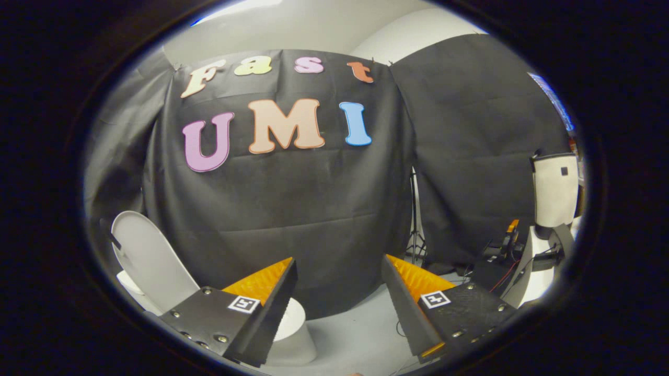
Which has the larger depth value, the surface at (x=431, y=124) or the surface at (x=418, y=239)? surface at (x=418, y=239)
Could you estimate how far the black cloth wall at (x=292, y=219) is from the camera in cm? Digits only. 77.0
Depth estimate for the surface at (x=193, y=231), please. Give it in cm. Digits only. 60.8
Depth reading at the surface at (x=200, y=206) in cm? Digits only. 63.2
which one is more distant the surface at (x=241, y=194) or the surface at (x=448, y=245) surface at (x=448, y=245)
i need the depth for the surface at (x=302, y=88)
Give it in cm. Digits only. 78.7
